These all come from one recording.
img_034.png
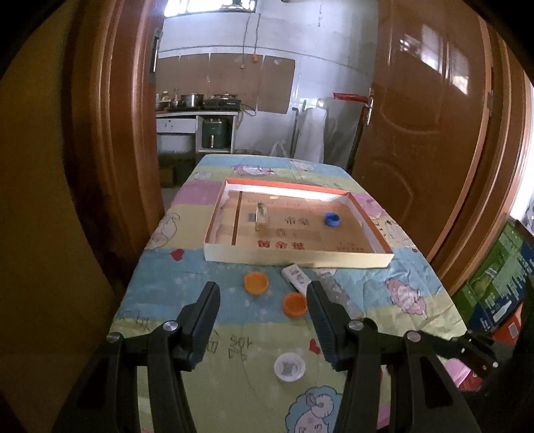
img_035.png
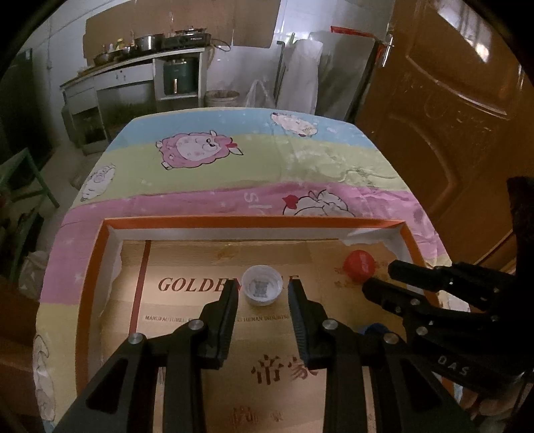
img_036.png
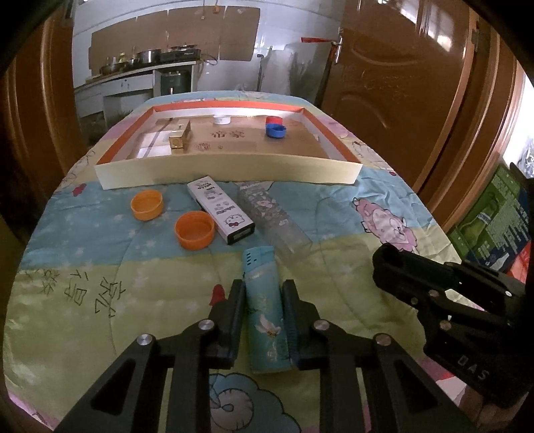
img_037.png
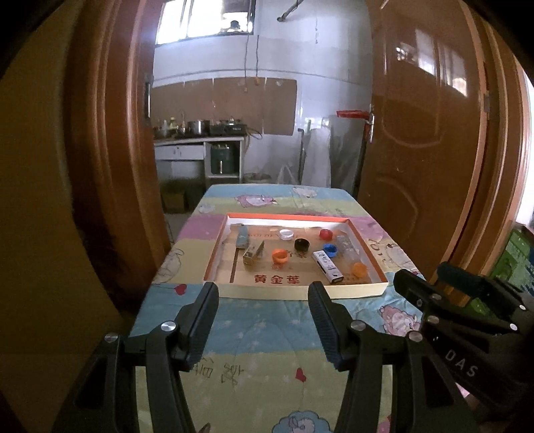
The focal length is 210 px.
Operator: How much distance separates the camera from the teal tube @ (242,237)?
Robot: 41.5 cm
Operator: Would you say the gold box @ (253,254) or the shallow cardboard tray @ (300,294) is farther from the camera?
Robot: the gold box
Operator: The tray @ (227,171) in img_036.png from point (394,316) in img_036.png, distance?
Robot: 19.7 cm
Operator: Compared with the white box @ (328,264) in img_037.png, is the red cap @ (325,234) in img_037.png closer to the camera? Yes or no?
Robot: no
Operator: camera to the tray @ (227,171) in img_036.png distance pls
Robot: 19.4 cm
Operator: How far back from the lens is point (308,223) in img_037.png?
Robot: 48.6 cm
